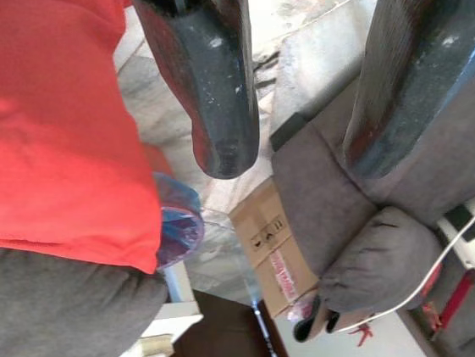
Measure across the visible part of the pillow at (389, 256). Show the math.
Actual size ≈ 27.6 cm
Edges: (345, 312), (417, 222)
Size in pixels = √((417 − 345)² + (312 − 222)²) = 115 px
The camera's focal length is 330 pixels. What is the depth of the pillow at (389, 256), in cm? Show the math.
Depth = focal length × actual size / size in pixels = 330 × 27.6 / 115 = 79.2 cm
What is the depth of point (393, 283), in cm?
77.3
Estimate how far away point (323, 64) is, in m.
0.95
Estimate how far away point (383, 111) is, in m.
0.07
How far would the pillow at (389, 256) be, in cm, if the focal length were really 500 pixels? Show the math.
Depth = focal length × actual size / size in pixels = 500 × 27.6 / 115 = 120.0 cm
